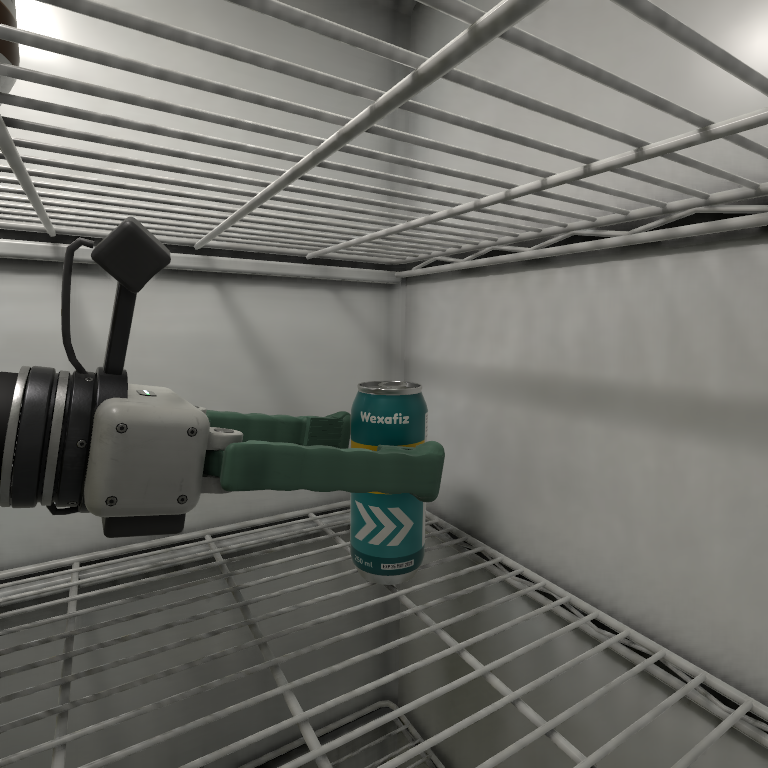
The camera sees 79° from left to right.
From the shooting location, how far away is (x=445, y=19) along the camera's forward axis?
0.394 metres

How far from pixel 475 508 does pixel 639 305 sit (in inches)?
8.23

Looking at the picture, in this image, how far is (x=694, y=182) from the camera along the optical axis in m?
0.239

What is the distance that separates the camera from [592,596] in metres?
0.303

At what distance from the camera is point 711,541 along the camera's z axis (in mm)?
241

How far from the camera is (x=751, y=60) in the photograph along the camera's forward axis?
0.708ft

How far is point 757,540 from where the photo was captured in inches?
8.82

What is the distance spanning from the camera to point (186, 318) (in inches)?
14.74

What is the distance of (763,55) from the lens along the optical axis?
0.212 m

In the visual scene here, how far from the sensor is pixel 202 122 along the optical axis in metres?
0.364

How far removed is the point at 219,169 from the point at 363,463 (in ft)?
0.910

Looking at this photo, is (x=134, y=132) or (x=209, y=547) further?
(x=209, y=547)

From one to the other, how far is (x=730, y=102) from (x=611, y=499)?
217 mm

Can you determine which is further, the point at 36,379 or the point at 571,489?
the point at 571,489

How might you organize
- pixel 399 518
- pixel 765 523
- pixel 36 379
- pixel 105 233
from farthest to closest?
pixel 105 233, pixel 399 518, pixel 765 523, pixel 36 379

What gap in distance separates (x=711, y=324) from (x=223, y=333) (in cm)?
33.7

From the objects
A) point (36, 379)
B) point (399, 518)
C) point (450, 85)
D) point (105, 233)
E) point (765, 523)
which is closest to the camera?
point (36, 379)

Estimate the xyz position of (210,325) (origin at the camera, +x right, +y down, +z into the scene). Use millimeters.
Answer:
(-143, -48, 384)

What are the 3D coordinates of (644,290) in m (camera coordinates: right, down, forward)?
(0.147, -0.053, 0.264)

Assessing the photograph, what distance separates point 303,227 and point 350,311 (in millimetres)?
147

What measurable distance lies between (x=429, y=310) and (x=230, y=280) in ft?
0.580

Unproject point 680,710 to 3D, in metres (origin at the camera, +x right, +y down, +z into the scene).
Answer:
(0.164, 0.181, 0.259)

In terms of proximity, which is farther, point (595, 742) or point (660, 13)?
point (595, 742)
